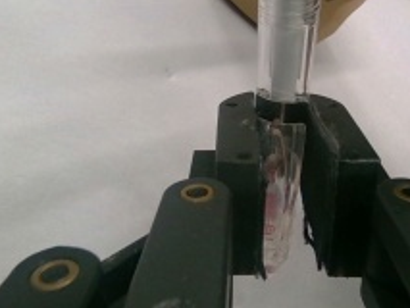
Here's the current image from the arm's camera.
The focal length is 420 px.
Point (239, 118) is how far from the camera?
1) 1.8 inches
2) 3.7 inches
2) 3.7 inches
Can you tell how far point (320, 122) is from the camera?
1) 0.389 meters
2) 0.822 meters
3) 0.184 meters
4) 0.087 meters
4) 0.087 meters
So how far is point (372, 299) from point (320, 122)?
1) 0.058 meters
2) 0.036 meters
2) 0.036 meters
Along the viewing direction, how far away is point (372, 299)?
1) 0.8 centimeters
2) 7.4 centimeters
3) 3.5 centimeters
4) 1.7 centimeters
2) 7.4 centimeters
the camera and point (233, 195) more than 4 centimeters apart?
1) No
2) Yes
2) Yes
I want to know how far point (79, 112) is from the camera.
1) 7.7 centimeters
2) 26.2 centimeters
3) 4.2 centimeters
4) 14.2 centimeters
4) 14.2 centimeters
